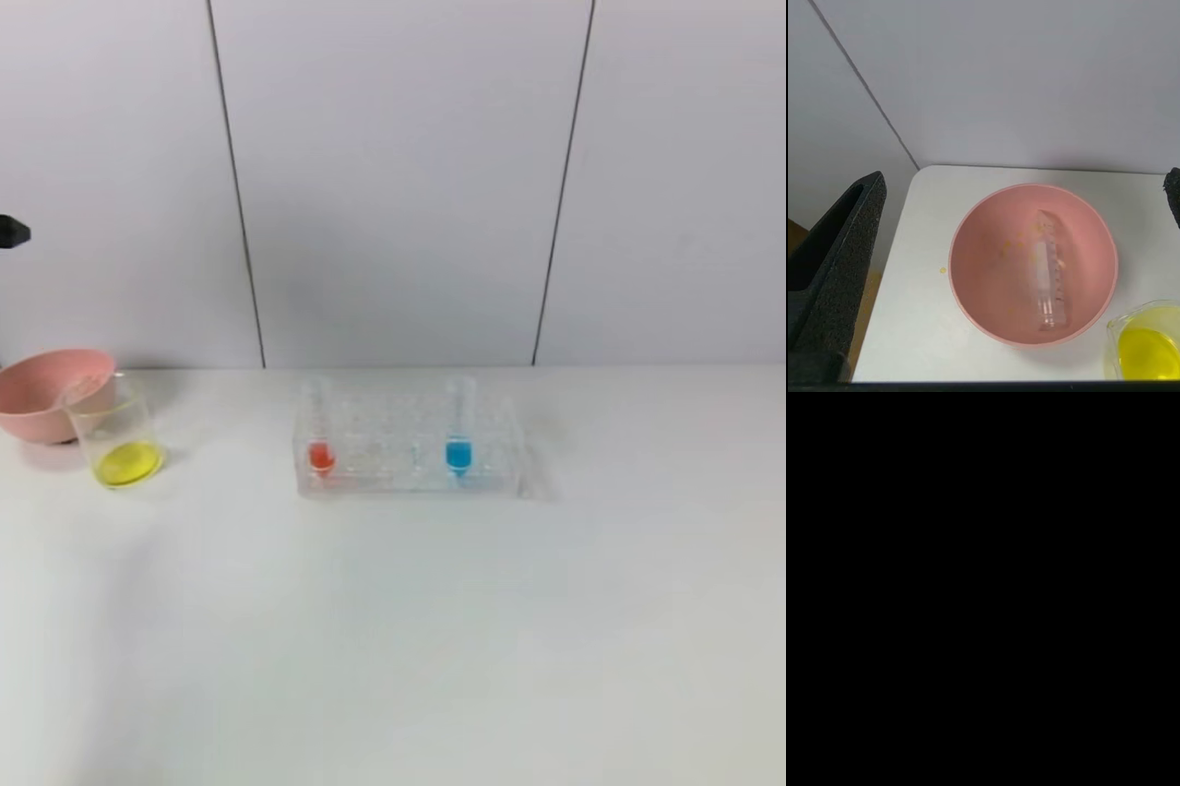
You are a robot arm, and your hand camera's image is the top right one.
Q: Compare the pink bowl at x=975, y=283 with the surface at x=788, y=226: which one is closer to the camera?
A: pink bowl at x=975, y=283
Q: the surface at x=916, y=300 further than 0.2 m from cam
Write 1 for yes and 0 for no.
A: 1
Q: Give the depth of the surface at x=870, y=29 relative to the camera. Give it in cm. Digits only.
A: 28.3
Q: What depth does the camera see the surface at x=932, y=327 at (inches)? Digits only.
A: 15.0
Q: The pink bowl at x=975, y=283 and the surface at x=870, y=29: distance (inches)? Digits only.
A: 9.6
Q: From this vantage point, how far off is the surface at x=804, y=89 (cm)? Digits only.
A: 36.2
